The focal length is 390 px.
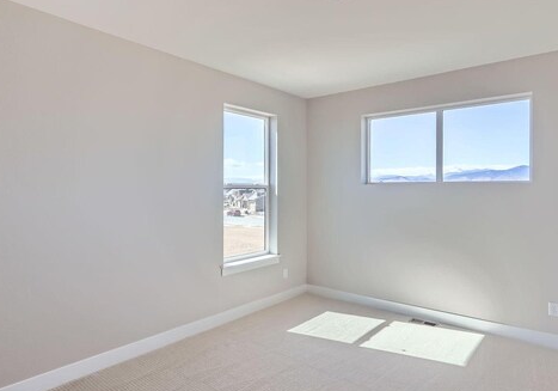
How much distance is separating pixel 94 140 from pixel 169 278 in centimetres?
127

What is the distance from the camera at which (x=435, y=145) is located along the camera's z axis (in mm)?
3947

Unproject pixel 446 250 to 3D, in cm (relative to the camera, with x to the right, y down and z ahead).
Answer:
(166, 55, 376)

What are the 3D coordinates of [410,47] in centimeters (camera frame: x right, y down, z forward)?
(105, -118, 312)

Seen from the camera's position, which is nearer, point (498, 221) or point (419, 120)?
point (498, 221)

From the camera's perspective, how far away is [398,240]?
13.5 feet

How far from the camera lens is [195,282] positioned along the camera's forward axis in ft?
11.7

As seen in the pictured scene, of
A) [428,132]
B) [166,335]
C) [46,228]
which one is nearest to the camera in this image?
[46,228]

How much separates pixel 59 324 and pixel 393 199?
3255mm

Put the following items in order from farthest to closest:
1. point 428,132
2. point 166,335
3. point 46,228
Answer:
point 428,132, point 166,335, point 46,228

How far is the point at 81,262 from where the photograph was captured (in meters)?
2.77

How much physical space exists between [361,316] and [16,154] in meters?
3.29

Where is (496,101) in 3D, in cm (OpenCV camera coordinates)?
(200, -86, 354)

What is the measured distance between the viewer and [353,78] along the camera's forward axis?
3998 millimetres

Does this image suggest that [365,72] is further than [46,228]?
Yes

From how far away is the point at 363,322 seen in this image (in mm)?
3795

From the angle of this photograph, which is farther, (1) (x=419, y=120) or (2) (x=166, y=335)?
(1) (x=419, y=120)

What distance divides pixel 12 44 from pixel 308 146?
10.4ft

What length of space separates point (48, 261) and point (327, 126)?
327 cm

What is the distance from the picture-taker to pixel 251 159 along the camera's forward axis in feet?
14.2

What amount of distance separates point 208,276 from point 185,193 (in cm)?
84

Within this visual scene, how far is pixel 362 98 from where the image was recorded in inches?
174

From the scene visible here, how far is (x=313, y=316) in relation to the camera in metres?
3.99
